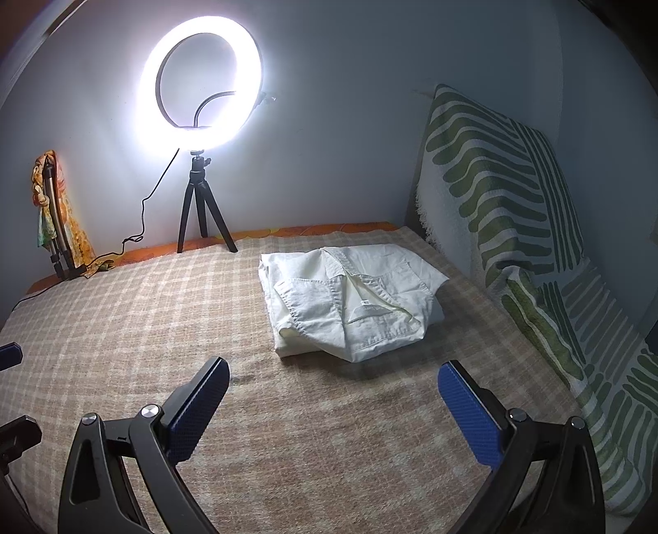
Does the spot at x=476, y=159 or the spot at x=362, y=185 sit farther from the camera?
spot at x=362, y=185
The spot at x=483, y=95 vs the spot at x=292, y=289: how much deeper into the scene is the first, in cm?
18.5
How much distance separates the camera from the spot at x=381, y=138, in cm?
54.9
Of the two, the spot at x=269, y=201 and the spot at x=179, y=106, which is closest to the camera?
spot at x=179, y=106
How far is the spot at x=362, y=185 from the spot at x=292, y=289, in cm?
40.6
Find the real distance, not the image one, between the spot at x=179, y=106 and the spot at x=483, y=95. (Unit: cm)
80.6
